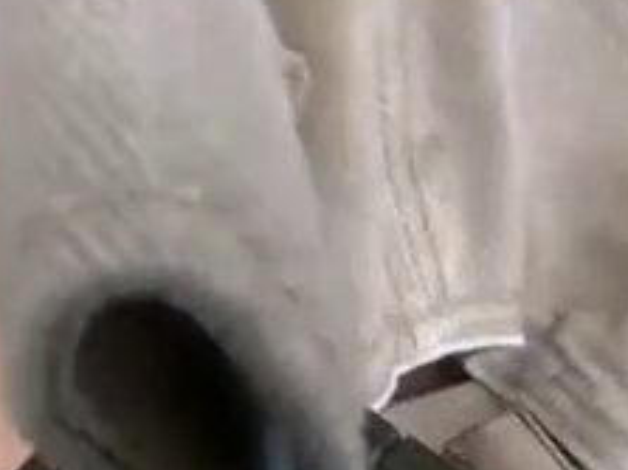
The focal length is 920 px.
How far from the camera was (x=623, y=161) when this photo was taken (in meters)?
0.20

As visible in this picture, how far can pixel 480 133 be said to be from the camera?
0.18m

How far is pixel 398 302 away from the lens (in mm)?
175

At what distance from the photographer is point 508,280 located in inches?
7.24

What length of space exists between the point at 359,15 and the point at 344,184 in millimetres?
31

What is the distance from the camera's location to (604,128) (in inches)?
7.67

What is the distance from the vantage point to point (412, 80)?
178mm

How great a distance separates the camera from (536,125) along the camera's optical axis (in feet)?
0.62

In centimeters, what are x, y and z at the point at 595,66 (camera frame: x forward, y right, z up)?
(19.4, 5.3, 3.3)

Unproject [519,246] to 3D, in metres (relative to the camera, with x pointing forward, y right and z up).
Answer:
(0.185, 0.037, -0.002)

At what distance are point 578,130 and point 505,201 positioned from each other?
2.3cm

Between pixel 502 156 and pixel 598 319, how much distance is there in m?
0.04

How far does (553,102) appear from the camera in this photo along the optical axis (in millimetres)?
191

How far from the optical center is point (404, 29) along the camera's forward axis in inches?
6.96

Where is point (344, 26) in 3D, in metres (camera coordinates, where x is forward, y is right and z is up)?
(0.169, 0.005, 0.038)

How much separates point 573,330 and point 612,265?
0.01 meters
